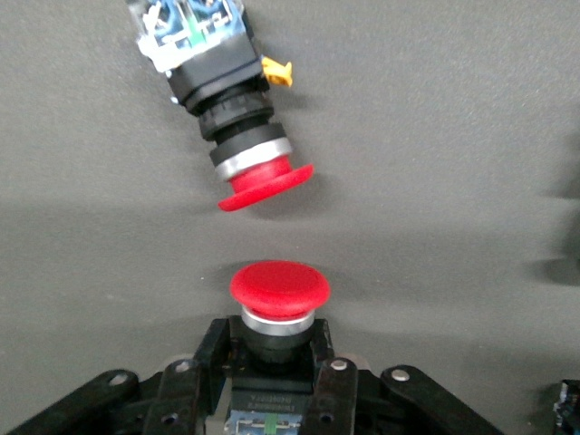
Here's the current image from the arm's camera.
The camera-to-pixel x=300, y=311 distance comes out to 12.9 cm.
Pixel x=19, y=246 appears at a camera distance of 15.8 cm.
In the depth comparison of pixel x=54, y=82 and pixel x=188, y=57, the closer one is pixel x=188, y=57.
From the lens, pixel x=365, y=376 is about 11.9 cm away.
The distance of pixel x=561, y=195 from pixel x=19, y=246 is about 24.4 cm.
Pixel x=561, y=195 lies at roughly 15.4 cm from the camera.
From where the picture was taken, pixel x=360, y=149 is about 15.0 cm away.
